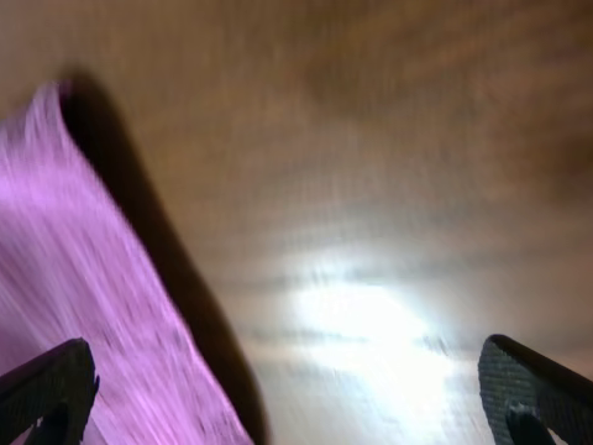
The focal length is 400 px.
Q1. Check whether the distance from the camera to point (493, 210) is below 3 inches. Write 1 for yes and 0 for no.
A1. 0

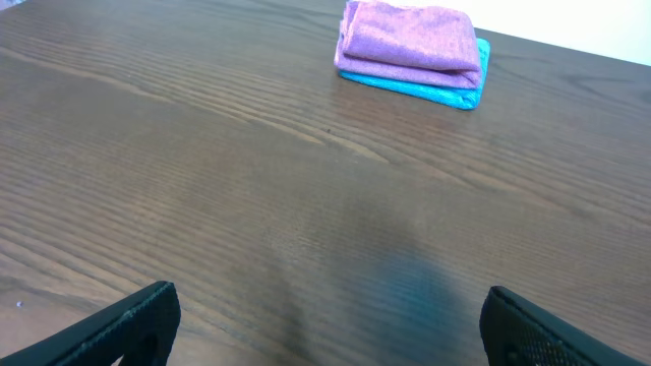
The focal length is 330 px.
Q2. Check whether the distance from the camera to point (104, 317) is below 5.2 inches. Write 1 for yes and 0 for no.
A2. 1

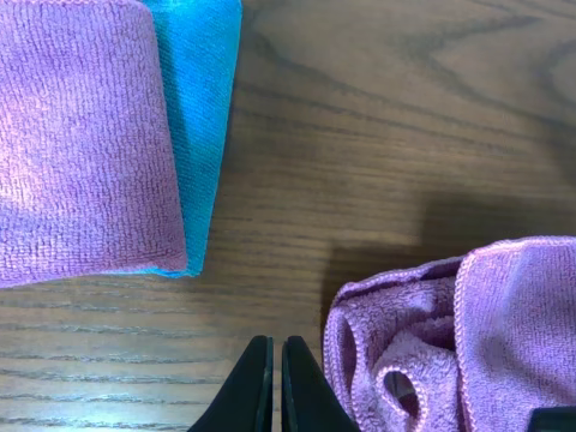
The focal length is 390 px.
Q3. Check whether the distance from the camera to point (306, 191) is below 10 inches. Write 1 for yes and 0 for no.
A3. 1

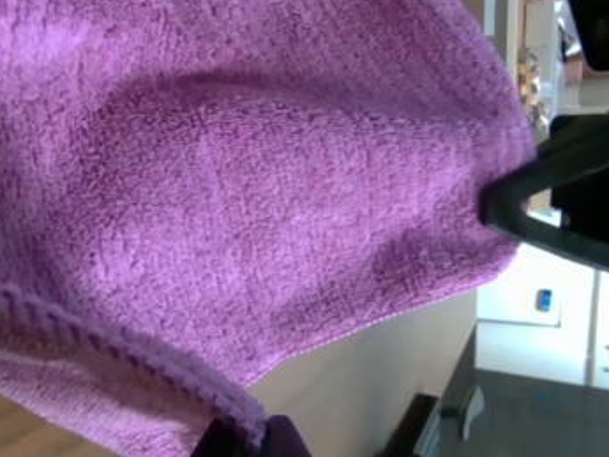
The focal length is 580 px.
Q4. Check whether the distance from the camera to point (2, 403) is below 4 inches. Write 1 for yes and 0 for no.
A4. 0

